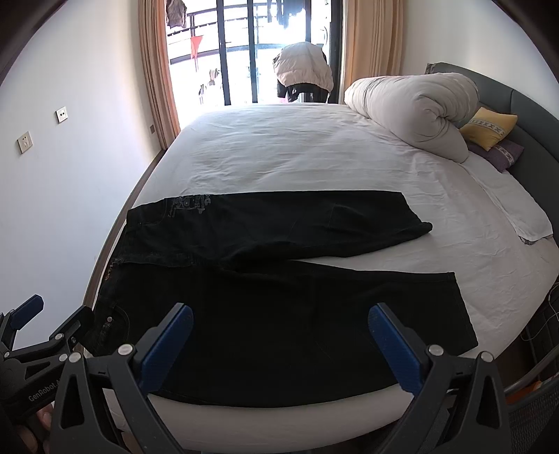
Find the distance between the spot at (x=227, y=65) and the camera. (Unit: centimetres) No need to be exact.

approximately 178cm

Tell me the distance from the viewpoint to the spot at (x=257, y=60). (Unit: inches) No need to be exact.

approximately 71in

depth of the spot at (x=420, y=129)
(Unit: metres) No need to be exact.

approximately 0.74m

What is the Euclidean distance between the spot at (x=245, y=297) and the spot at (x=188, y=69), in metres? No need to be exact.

approximately 2.74m

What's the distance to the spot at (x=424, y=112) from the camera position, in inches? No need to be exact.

approximately 26in

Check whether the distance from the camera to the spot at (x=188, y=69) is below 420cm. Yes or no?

yes

